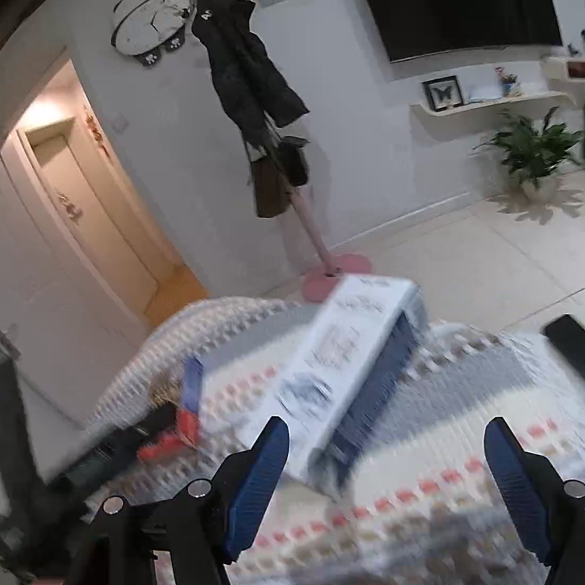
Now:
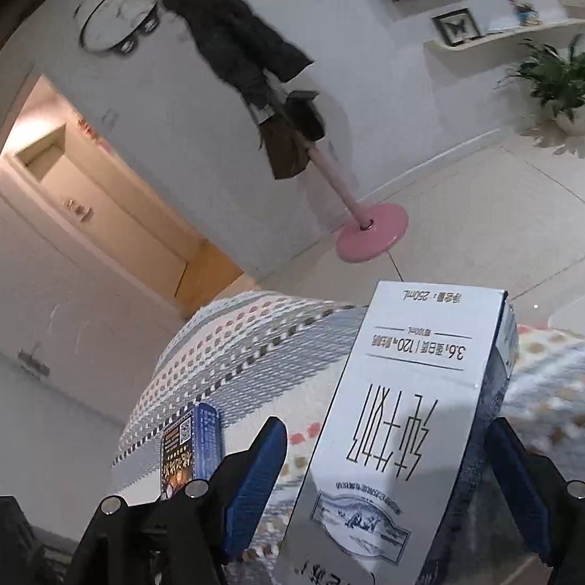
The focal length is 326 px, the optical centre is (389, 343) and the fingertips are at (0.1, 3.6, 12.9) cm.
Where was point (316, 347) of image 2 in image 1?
[279, 324]
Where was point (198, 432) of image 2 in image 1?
[183, 372]
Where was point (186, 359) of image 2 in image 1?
[174, 335]
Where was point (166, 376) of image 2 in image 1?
[154, 347]
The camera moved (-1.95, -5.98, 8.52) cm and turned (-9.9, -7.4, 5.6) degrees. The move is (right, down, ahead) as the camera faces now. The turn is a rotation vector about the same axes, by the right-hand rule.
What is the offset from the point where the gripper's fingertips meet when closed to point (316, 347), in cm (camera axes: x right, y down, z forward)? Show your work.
In image 1: (279, 324)
Lens distortion: small
Corrected for the turn = (279, 324) rotated by (9.9, 7.4, -5.6) degrees = (318, 277)
Parallax in y = 277 − 347 = -70 px
Pixels from centre = 277 − 343 = -66 px
Depth = (focal length × move down − pixels from centre × move ahead) / parallax = (326 × (-5.98) − (-66) × 8.52) / (-70) = (-1949.48 − (-562.32)) / (-70) = -1387.16 / (-70) = 19.8 cm
Right of the camera = (x − centre x) × depth / focal length = (316 − 389) × 19.8 / 326 = -4.4 cm
Down from the camera = (y − centre y) × depth / focal length = (347 − 343) × 19.8 / 326 = 0.2 cm
Offset = (right, down, depth) − fingertips = (-4.4, 0.2, 19.8) − (0.1, 3.6, 12.9) = (-4.5, -3.4, 6.9) cm
Would closing now pinch that exact spot? no
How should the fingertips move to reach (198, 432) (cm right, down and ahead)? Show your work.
In image 1: (183, 372)
Lens distortion: large, but it has little effect on this depth
Corrected for the turn = (183, 372) rotated by (9.9, 7.4, -5.6) degrees = (239, 332)
Parallax in y = 332 − 432 = -100 px
Pixels from centre = 332 − 343 = -11 px
Depth = (focal length × move down − pixels from centre × move ahead) / parallax = (326 × (-5.98) − (-11) × 8.52) / (-100) = (-1949.48 − (-93.72)) / (-100) = -1855.76 / (-100) = 18.6 cm
Right of the camera ≈ -12.8 cm
Down from the camera ≈ 6.0 cm
Offset = (right, down, depth) − fingertips = (-12.8, 6.0, 18.6) − (0.1, 3.6, 12.9) = (-12.9, 2.4, 5.7) cm
Would closing now pinch that exact spot? no
